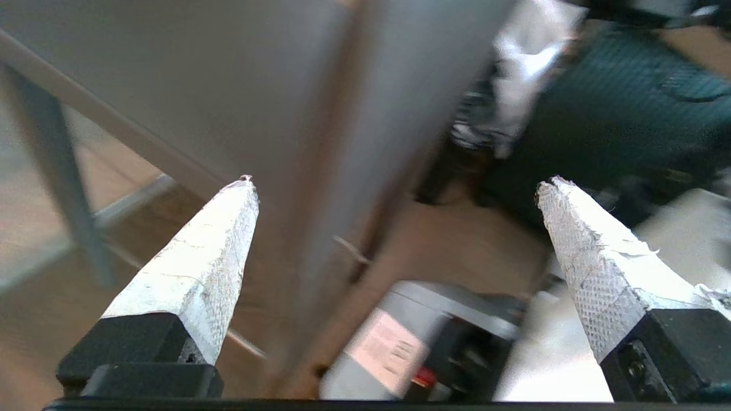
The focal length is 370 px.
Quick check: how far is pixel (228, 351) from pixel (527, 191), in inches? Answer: 34.4 inches.
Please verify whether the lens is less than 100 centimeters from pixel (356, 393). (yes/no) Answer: Yes.
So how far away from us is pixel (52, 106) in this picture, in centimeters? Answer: 39.8 centimeters.
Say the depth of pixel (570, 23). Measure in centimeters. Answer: 85.8 centimeters.
